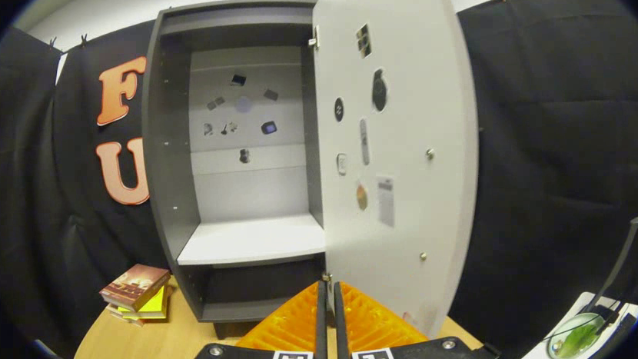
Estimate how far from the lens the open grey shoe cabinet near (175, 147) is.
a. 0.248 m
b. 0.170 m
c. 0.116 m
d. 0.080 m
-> b
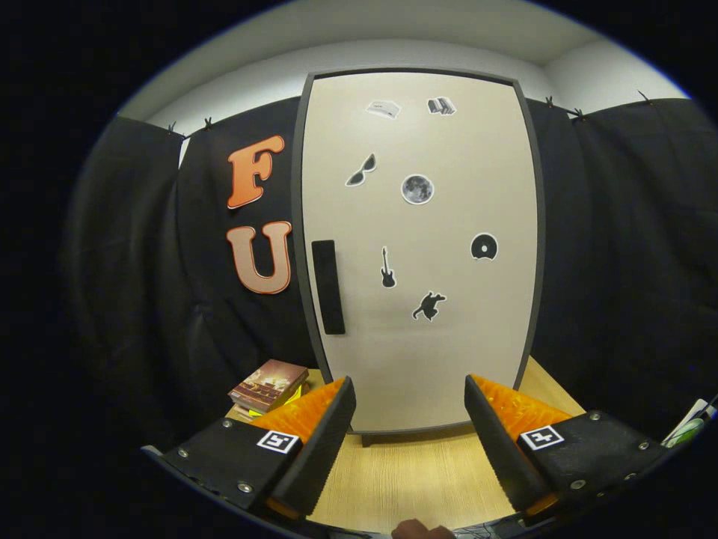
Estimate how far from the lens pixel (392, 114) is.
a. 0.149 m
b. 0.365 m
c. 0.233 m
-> c
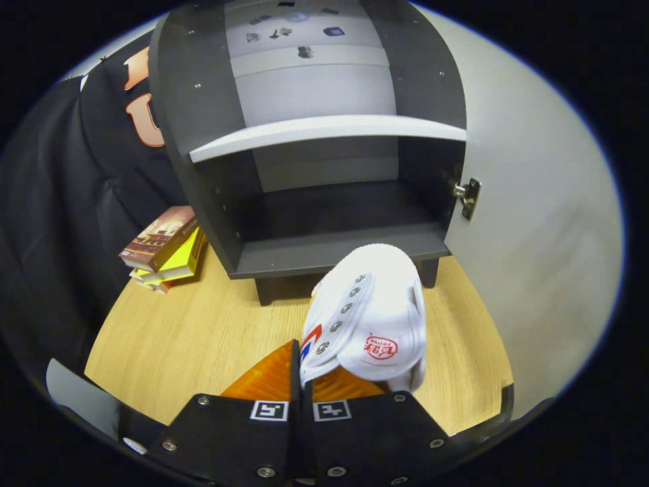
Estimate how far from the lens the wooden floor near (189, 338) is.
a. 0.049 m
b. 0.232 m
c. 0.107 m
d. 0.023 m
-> c
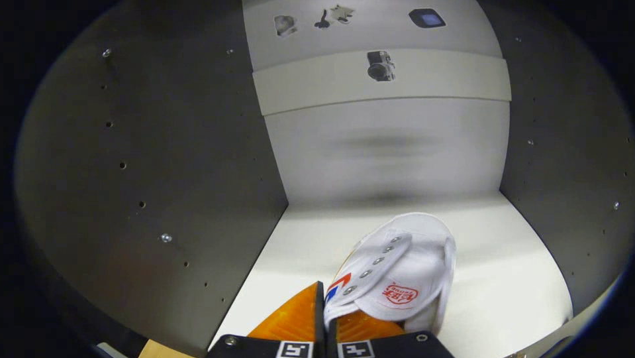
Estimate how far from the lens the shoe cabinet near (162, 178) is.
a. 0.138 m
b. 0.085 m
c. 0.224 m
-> a
